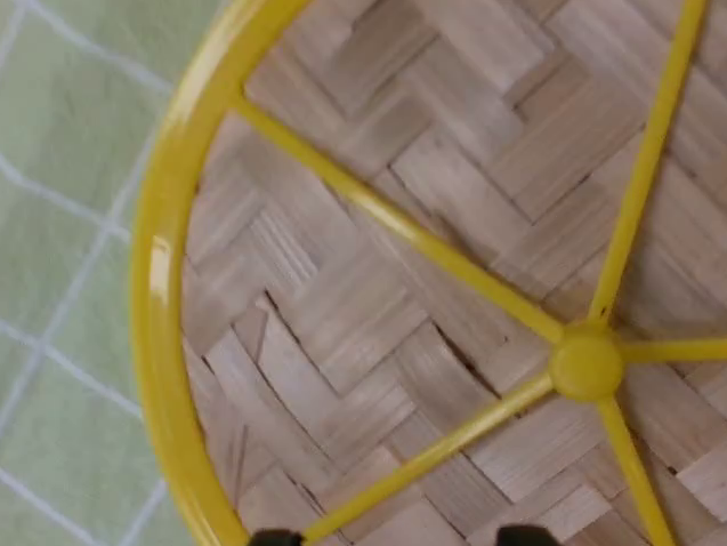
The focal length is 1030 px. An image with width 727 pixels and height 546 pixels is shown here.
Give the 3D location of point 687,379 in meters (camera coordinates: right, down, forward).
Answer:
(0.067, 0.022, 0.215)

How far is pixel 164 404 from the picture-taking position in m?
0.260

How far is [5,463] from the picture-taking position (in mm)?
292

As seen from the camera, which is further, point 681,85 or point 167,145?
point 167,145

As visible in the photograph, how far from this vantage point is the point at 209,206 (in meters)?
0.254

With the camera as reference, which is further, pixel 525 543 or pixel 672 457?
pixel 672 457

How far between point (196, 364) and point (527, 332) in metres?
0.085

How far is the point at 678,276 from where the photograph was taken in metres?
0.212

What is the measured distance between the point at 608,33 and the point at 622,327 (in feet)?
0.196

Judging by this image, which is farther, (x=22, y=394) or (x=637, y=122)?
(x=22, y=394)

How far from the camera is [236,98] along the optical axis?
9.70 inches

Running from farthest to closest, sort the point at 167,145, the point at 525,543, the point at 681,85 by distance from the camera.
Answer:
the point at 167,145 > the point at 681,85 > the point at 525,543

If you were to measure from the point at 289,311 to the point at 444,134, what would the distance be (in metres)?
0.055

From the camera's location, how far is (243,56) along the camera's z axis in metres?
0.243

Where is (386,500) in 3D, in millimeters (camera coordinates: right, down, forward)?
(5, 54, 242)

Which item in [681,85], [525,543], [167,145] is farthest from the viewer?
[167,145]

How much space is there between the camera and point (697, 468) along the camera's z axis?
0.218m

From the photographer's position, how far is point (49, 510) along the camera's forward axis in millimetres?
290

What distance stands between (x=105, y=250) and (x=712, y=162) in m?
0.154

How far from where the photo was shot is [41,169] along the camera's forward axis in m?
0.277

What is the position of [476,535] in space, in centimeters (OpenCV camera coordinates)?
(2.6, 6.1, 23.7)

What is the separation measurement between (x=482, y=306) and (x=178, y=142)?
3.35 inches
